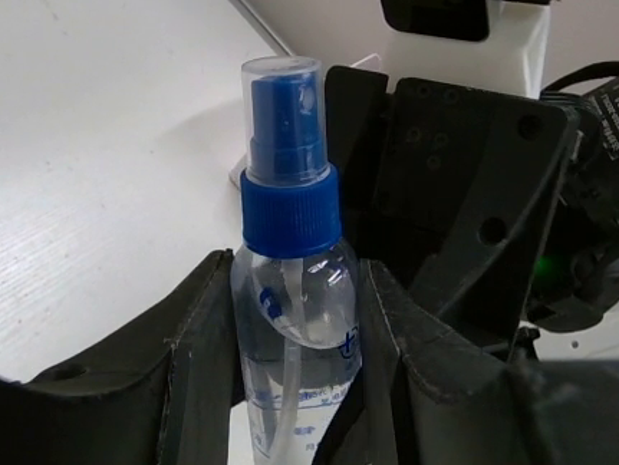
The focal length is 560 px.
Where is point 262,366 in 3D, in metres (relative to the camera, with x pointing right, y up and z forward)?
(-0.011, -0.032, 0.138)

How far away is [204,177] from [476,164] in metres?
0.44

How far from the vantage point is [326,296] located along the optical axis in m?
0.13

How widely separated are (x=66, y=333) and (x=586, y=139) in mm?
382

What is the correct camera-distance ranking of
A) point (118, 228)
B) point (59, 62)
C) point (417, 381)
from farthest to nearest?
point (59, 62), point (118, 228), point (417, 381)

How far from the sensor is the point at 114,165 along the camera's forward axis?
529mm

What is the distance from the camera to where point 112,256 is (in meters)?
0.48

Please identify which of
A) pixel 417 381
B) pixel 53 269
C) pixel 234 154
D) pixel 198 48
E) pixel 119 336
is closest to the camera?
pixel 417 381

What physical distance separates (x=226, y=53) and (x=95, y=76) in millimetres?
190

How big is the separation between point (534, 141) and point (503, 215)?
0.079 ft

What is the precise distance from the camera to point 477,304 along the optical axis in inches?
6.80

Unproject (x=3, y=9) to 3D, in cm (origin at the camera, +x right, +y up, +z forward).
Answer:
(-29.6, 21.6, 53.8)

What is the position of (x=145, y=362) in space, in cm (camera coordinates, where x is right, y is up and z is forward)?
(-2.3, -1.8, 8.1)

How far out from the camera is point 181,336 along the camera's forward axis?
0.301 feet

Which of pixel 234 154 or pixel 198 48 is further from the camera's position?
pixel 198 48

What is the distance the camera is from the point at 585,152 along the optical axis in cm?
22.2

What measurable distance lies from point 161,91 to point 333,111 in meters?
0.46

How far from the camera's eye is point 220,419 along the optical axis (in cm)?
11.6

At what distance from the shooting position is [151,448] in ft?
0.24

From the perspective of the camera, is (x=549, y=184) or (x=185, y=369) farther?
(x=549, y=184)

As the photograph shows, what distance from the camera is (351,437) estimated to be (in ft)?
0.46

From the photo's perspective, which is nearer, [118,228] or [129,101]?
[118,228]

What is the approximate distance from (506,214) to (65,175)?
0.43 metres
